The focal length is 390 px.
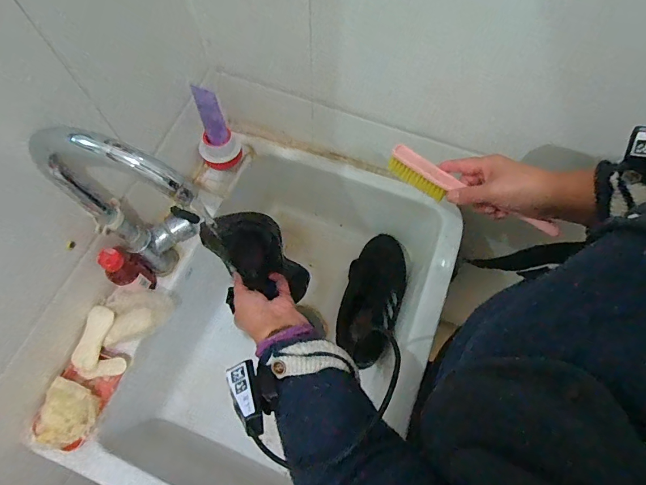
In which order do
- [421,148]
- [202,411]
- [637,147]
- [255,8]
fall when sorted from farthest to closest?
[202,411] > [421,148] > [255,8] > [637,147]

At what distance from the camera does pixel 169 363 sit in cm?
69.7

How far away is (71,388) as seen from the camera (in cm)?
51.9

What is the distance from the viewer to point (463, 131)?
1.829ft

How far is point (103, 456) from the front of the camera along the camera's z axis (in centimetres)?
50.7

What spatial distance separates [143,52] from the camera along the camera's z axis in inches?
22.37

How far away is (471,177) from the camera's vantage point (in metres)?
0.511

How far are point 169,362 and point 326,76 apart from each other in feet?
1.822

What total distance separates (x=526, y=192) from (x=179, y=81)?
0.526 meters

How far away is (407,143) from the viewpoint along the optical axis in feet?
1.987

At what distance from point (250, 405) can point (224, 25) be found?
1.607ft

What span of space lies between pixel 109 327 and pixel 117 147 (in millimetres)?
333

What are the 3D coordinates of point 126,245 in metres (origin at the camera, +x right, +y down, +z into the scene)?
(-0.268, 0.003, 0.525)

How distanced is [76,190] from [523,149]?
1.871 feet

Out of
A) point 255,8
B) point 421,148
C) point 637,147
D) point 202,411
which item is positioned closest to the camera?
point 637,147

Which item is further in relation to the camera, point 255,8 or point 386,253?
point 386,253

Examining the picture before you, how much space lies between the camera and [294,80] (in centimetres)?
58.3

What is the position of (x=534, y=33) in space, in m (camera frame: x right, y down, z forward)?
(0.227, -0.225, 0.415)

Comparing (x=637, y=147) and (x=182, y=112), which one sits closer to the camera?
(x=637, y=147)

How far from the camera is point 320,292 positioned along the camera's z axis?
766 millimetres

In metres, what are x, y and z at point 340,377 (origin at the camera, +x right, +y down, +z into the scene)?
(0.019, 0.142, 0.406)

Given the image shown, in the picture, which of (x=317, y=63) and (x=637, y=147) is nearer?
(x=637, y=147)

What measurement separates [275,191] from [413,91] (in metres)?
0.359
